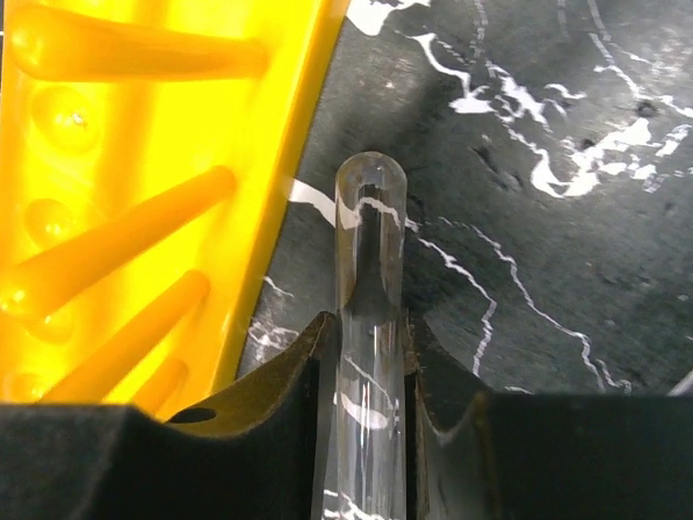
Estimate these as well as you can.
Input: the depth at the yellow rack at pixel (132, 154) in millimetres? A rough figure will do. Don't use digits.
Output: One hundred thirty-five millimetres.
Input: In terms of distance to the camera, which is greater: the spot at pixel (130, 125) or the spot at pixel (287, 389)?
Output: The spot at pixel (130, 125).
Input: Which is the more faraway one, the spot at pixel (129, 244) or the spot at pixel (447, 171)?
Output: The spot at pixel (447, 171).
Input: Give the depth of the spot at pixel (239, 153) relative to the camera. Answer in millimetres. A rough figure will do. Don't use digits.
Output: One hundred thirty millimetres.
